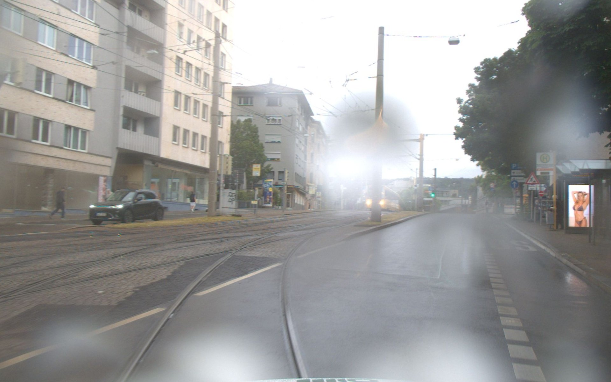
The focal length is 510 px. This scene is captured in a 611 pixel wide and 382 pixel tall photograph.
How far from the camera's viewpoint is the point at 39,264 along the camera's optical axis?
10.2 metres

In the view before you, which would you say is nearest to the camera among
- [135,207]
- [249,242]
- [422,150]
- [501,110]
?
[249,242]

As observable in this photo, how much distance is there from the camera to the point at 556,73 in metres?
12.6

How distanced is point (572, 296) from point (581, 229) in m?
14.6

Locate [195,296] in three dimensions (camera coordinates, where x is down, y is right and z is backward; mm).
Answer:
(1479, -1634, -7328)

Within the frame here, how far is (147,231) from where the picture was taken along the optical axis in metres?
19.0

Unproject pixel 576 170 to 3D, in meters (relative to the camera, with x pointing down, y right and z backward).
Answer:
(-0.62, 9.85, -19.00)

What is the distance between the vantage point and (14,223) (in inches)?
959

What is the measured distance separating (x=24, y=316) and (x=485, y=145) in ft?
109

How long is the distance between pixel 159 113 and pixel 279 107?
40.0m

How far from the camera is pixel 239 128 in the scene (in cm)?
7340

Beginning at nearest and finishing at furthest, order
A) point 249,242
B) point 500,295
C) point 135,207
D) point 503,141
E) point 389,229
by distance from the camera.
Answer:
point 500,295
point 249,242
point 389,229
point 135,207
point 503,141

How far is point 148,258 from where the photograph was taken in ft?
36.1

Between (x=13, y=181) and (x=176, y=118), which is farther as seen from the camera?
(x=176, y=118)

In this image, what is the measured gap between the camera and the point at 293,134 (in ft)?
257

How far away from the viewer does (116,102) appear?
118 ft

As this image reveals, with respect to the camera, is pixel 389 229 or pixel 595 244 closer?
pixel 595 244

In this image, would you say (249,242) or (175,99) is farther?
(175,99)

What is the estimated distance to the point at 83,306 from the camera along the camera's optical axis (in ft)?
21.5

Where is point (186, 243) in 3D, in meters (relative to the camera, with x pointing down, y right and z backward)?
(1.51, -3.53, -14.67)

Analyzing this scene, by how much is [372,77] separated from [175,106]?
2058 centimetres

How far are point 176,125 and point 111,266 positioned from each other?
111 ft

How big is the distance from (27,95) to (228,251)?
2202 centimetres
